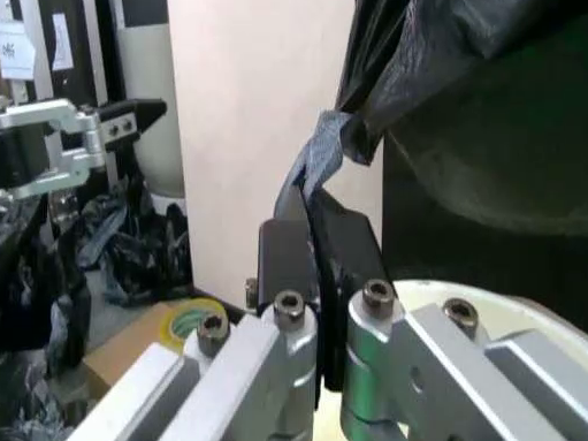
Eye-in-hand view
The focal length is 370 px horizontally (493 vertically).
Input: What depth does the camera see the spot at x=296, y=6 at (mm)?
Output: Estimated at 546 mm.
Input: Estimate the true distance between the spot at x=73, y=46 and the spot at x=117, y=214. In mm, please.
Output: My estimate is 365 mm.
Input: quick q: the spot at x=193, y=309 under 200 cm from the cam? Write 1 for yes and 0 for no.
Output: 1
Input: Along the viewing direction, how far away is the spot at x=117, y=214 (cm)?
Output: The spot at x=117, y=214 sits about 105.9 cm away.
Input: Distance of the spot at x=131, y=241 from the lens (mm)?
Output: The camera is 942 mm from the spot at x=131, y=241.
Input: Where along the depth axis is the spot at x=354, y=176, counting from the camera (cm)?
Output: It's about 56.2 cm away.
